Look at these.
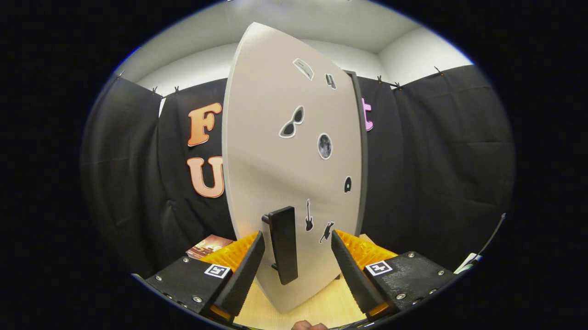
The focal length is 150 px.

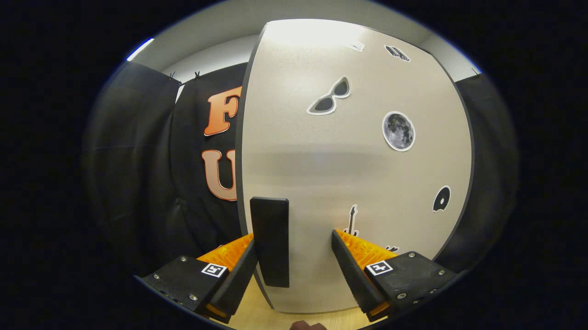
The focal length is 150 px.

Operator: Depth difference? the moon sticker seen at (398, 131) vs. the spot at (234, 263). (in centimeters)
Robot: approximately 4.2 cm
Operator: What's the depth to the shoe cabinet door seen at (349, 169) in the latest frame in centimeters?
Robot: approximately 13.3 cm
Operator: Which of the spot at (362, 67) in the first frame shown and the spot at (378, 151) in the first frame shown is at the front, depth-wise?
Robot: the spot at (378, 151) in the first frame shown
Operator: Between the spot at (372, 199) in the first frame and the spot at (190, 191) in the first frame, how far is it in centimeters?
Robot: approximately 122.7 cm
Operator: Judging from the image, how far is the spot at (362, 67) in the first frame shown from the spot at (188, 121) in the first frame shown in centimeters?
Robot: approximately 160.6 cm
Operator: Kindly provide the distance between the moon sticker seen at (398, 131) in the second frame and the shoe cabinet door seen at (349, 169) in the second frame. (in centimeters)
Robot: approximately 7.2 cm
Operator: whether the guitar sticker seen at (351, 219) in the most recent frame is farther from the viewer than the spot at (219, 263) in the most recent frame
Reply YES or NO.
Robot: YES
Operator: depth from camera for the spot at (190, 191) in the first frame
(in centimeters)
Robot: approximately 82.3 cm
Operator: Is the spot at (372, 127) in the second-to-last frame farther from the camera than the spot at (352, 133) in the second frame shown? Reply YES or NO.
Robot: YES
